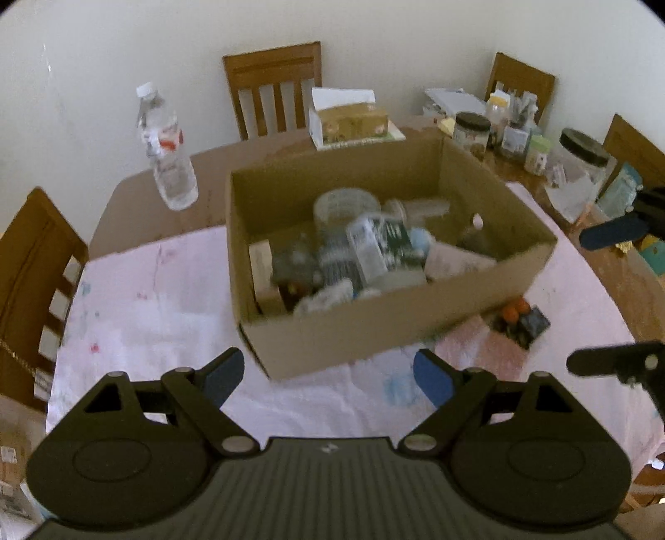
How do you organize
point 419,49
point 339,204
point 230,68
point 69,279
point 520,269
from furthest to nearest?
1. point 419,49
2. point 230,68
3. point 69,279
4. point 339,204
5. point 520,269

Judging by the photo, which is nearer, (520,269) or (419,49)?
(520,269)

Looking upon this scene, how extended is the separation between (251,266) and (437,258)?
194 millimetres

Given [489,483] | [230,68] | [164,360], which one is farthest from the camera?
[230,68]

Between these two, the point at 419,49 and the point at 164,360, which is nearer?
the point at 164,360

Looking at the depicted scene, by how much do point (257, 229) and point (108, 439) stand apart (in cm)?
36.3

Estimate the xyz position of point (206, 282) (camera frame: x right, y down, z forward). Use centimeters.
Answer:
(-14.6, 0.4, 35.4)

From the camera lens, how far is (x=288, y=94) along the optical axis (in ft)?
3.612

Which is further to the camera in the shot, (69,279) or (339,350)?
(69,279)

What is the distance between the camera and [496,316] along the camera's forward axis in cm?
29.6

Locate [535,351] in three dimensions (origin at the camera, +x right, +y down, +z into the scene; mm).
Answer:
(223, 78, 273)

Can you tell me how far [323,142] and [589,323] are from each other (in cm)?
51.4

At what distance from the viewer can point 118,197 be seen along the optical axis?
0.529m

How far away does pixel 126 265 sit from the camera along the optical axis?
0.383 m

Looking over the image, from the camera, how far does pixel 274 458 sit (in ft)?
0.184

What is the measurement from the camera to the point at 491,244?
339 mm

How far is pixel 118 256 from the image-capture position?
398 millimetres

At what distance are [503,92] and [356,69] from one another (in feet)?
2.326

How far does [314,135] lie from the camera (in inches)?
22.07

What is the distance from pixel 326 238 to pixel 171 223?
0.269 m

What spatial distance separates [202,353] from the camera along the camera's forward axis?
0.295 metres

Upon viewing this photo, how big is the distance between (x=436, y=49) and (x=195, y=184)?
1.282m

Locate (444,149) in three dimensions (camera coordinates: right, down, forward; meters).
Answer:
(0.157, -0.176, 0.373)
